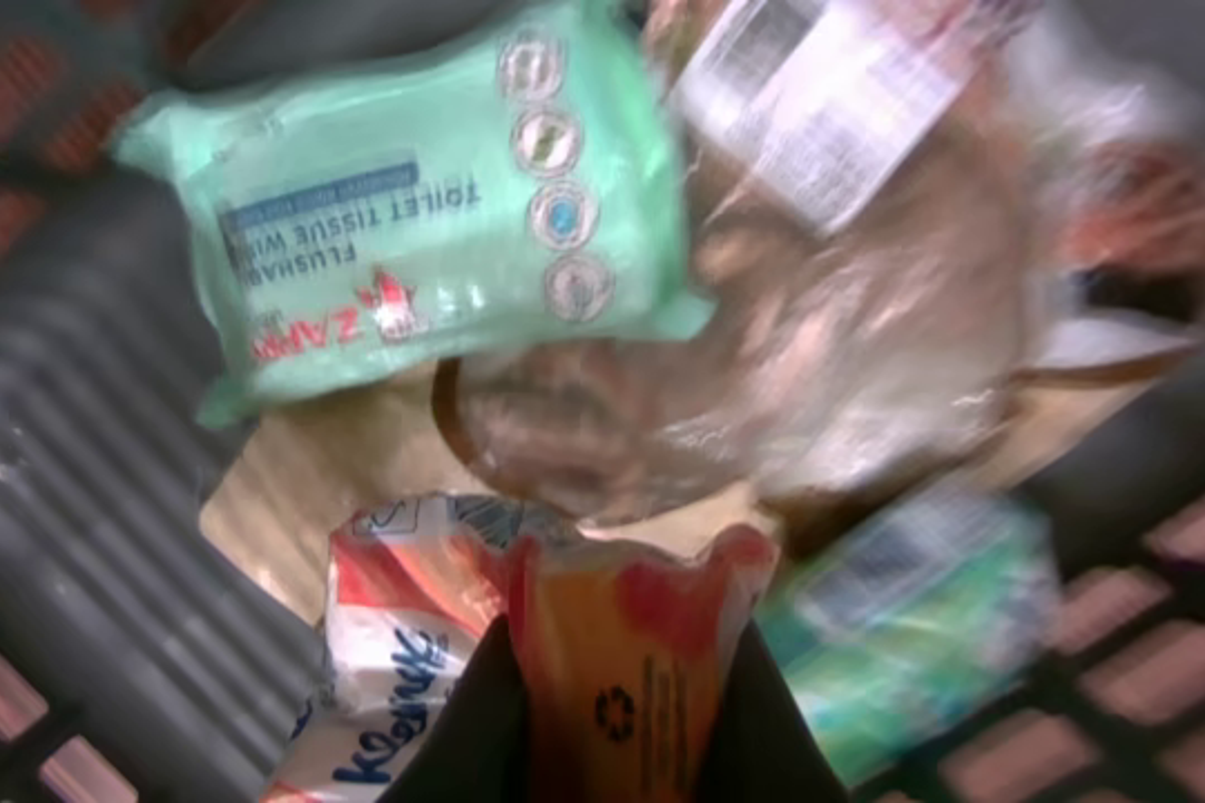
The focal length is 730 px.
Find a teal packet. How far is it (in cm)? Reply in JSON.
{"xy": [434, 192], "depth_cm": 14.4}
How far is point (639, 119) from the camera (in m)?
0.140
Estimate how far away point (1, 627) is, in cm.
19.9
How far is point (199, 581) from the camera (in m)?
0.208
